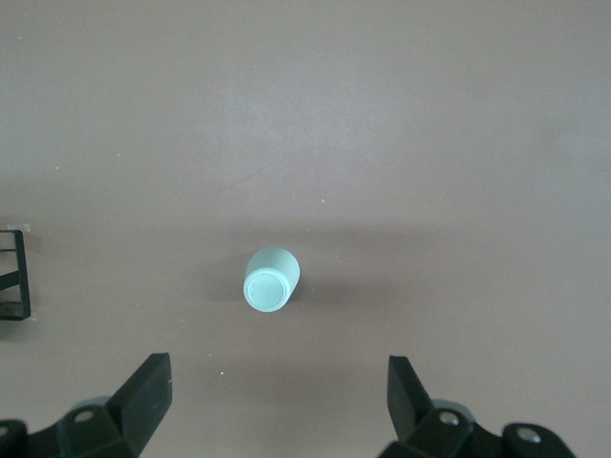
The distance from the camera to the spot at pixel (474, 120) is 49 cm.
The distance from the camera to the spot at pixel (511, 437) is 10 cm.
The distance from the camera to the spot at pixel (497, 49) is 48 cm.
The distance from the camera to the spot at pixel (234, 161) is 50 cm.
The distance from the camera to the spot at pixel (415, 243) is 52 cm.
